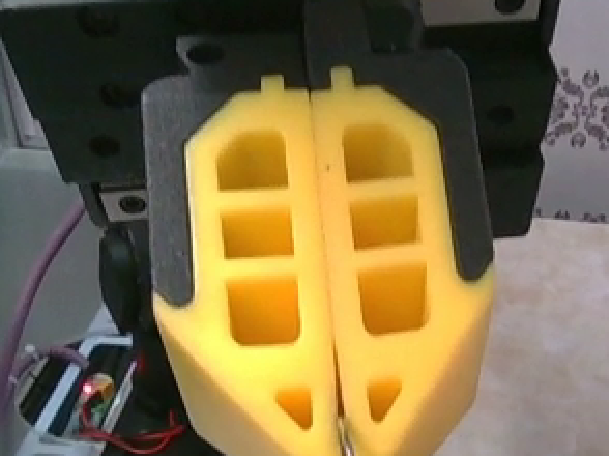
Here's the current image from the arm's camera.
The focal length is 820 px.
The distance between the camera and the surface at (344, 245) comes out to 4.7 inches.
Comparing the surface at (489, 293) and the surface at (40, 162), the more distant object is the surface at (40, 162).
Measured point to point, the surface at (607, 303) and the surface at (220, 216) are 19.9 inches apart.
Of the two, the surface at (607, 303) and the surface at (440, 191), the one nearest the camera is the surface at (440, 191).
